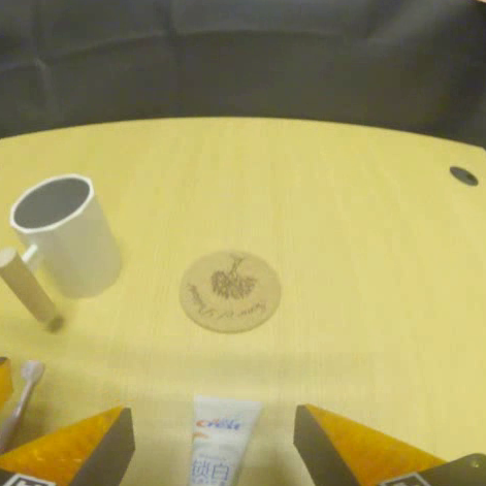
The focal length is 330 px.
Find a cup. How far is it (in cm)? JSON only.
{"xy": [69, 221], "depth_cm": 21.5}
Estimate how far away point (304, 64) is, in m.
0.414
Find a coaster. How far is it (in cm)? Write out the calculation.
Pixel: (230, 280)
Edges: (181, 291), (280, 291)
Size in pixels = 280 − 181 = 99 px
Physical size ≈ 8.3 cm
Distance = focal length × physical size ÷ size in pixels = 330 × 8.3 ÷ 99 = 27.7 cm
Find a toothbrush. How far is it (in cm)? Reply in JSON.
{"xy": [33, 370], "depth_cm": 21.8}
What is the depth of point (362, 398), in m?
0.209
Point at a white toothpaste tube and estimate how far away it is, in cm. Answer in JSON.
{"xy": [225, 417], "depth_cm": 18.3}
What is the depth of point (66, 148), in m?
0.489
